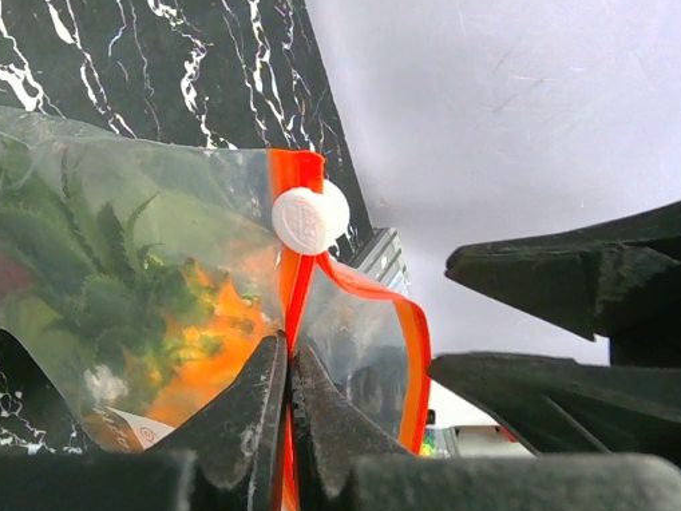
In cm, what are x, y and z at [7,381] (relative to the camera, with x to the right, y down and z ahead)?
(-20.6, 7.8, 33.9)

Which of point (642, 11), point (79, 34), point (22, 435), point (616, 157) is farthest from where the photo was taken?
point (616, 157)

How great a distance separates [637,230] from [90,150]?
0.614ft

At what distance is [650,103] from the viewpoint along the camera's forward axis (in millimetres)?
624

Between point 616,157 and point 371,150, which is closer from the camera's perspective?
point 616,157

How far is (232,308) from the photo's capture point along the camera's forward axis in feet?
0.499

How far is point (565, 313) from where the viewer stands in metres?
0.242

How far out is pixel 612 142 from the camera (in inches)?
25.85

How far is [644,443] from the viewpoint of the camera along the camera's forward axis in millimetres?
189

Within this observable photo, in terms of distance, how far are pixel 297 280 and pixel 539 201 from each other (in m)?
0.640

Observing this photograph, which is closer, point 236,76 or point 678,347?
point 678,347

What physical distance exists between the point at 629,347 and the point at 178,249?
18.4cm

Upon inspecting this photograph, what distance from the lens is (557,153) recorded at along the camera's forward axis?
0.686 metres

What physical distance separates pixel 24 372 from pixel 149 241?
249mm

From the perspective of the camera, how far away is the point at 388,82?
723mm

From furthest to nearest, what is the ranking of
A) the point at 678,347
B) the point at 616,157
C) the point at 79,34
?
the point at 616,157 > the point at 79,34 > the point at 678,347

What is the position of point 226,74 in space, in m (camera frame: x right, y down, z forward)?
(-0.108, -0.170, 0.543)

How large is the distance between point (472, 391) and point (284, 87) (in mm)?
495

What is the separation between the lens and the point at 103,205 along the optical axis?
6.73 inches

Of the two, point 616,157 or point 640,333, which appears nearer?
point 640,333

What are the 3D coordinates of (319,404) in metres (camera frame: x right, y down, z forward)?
(-0.004, 0.025, 0.096)

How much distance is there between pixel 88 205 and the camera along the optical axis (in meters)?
0.174

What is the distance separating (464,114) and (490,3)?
123 millimetres
